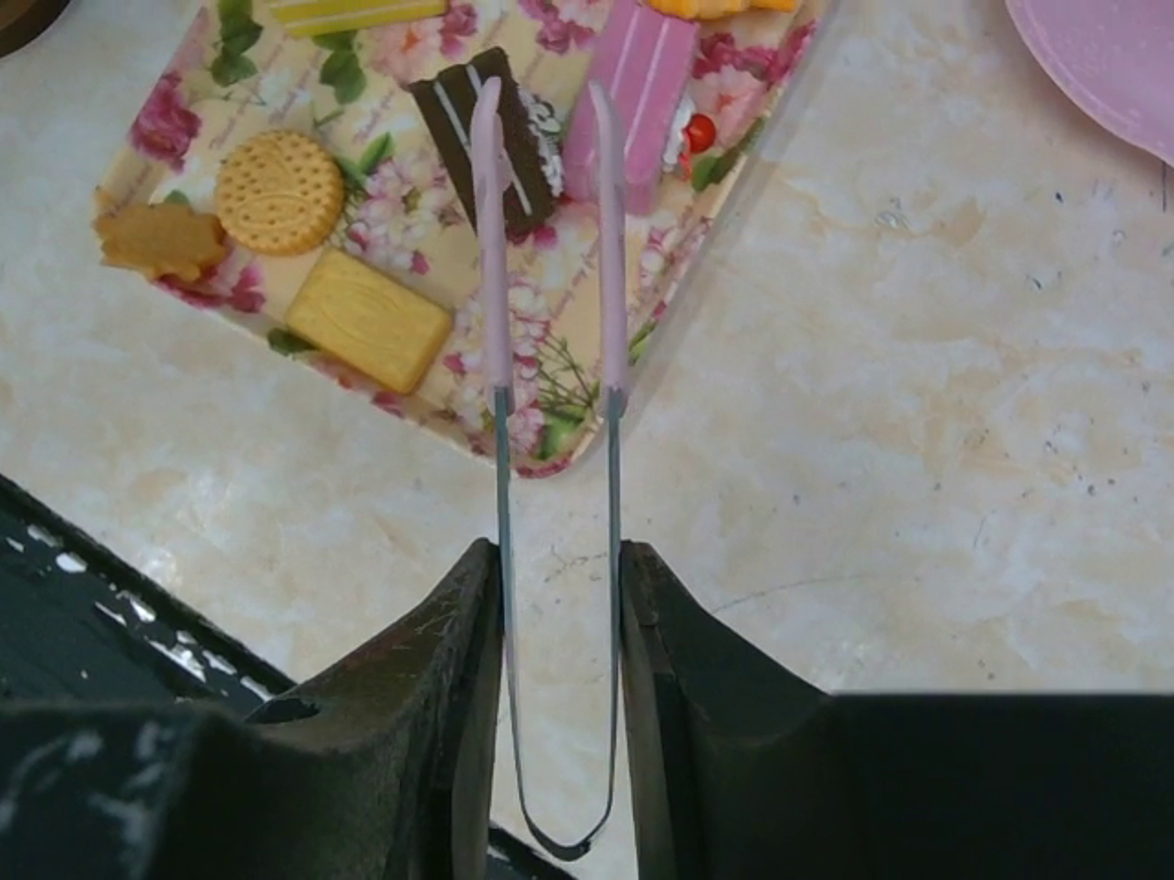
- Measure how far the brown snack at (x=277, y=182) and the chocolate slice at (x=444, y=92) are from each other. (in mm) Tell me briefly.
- Approximately 95 millimetres.
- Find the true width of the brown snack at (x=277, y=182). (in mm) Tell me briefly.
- roughly 49 millimetres
